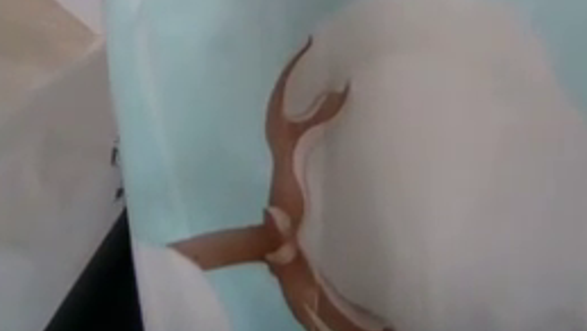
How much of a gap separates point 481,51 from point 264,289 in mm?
34

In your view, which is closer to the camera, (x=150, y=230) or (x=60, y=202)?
(x=150, y=230)

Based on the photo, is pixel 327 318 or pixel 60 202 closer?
pixel 327 318

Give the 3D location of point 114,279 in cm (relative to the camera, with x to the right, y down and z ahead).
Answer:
(-2.2, 1.4, 9.5)

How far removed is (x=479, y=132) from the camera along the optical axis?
0.256ft

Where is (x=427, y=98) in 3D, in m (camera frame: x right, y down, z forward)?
(0.014, -0.007, 0.079)

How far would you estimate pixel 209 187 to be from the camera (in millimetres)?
80

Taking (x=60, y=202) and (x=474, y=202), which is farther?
(x=60, y=202)

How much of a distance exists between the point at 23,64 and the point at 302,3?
0.242m

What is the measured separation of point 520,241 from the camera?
7.7cm

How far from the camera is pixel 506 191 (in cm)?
7.8

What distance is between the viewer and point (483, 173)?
3.06 inches

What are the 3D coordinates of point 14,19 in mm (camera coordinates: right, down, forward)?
(-114, -60, 311)

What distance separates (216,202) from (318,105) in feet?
0.050

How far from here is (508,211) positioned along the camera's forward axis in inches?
3.05

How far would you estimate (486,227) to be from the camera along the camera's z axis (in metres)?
0.077

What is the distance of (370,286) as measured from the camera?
7.8 centimetres

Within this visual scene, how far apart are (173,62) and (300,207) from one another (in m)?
0.021

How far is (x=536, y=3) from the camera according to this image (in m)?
0.078

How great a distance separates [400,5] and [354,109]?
12mm

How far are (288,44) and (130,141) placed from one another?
2.1 cm
